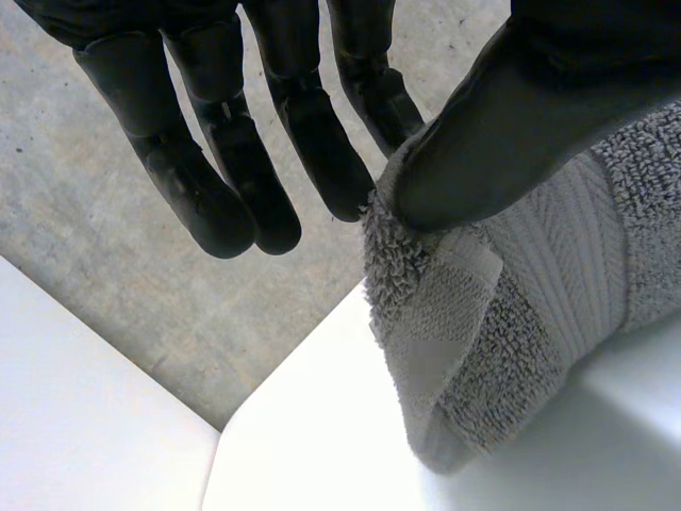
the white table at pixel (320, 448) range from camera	0.366 meters
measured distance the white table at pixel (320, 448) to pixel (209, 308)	0.326 meters
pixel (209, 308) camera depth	0.622 meters
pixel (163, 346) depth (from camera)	0.620 meters
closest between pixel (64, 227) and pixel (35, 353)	Pixel (35, 353)
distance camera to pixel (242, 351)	0.637 meters
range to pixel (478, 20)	0.623 meters
